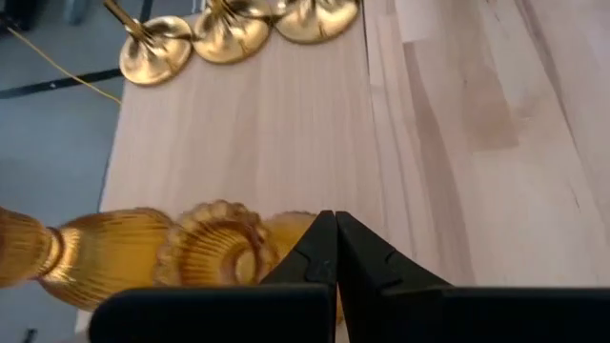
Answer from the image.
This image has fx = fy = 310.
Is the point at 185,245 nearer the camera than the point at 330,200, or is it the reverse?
The point at 185,245
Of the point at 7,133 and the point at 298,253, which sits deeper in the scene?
The point at 7,133
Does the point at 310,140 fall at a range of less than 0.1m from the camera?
No
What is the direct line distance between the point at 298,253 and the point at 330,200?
0.108m
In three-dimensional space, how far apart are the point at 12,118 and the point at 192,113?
2.299m
